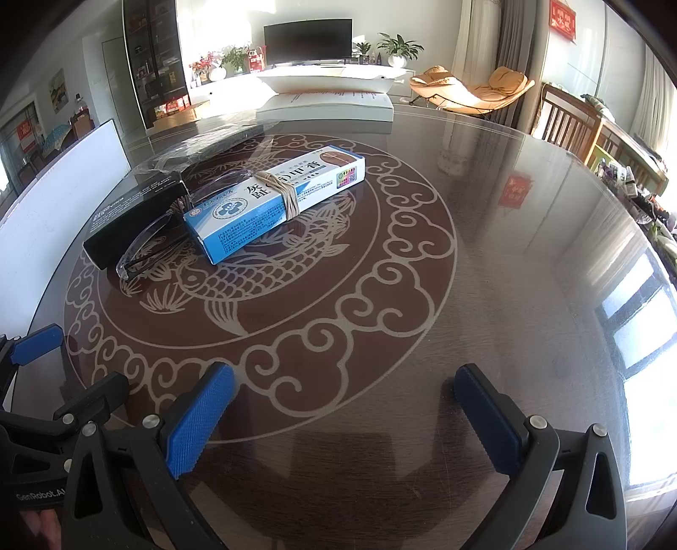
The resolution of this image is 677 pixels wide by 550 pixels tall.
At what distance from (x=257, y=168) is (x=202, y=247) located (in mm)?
127

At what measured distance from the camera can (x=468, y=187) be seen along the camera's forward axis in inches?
8.44

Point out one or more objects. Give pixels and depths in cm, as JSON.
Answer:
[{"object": "blue-and-white box", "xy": [275, 198], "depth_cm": 15.7}]

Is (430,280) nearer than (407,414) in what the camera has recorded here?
No

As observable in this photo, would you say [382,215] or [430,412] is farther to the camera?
[382,215]

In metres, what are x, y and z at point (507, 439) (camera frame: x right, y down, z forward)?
(0.052, 0.047, 0.060)

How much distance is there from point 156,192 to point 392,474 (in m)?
0.232

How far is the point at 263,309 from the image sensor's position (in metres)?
0.136

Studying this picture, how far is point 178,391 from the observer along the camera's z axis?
0.348 ft

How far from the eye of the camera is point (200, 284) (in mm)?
145

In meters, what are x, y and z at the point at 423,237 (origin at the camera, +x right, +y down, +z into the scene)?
(0.055, -0.036, 0.169)

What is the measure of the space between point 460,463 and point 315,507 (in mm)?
65

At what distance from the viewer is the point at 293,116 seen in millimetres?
319

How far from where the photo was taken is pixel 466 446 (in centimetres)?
9.3

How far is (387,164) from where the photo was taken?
0.232 m

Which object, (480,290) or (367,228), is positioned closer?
(480,290)

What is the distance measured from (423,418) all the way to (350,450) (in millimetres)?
35

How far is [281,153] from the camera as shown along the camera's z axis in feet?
0.819
